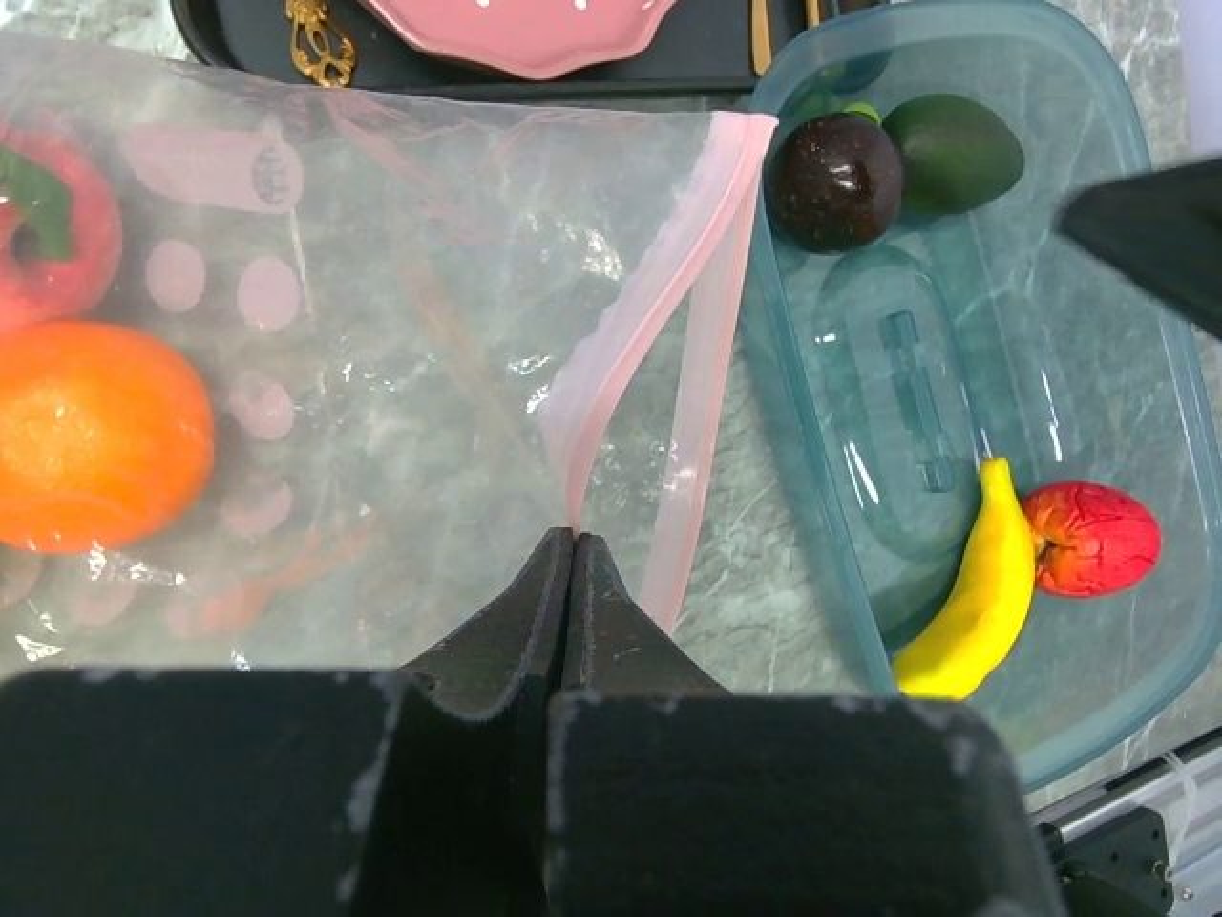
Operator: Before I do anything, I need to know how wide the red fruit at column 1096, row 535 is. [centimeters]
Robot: Somewhere near 6.4 cm.
